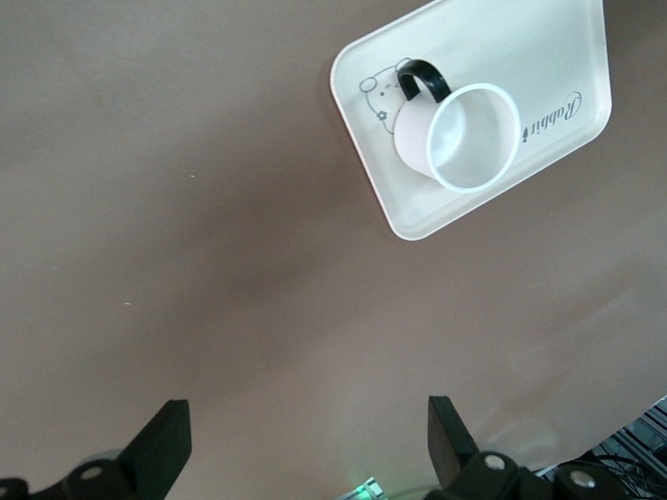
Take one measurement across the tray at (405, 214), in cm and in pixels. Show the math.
Actual span ≈ 30.7 cm
Opposite edges: (360, 155), (604, 28)
Span in pixels = √((604 - 360)² + (155 - 28)²) = 275 px
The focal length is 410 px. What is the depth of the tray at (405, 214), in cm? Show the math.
Distance = focal length × actual span / span in pixels = 410 × 30.7 / 275 = 45.8 cm
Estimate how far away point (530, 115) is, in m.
0.462
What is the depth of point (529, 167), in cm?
48.6
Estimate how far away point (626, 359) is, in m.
0.699
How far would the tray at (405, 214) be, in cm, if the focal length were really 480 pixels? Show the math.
Distance = focal length × actual span / span in pixels = 480 × 30.7 / 275 = 53.6 cm
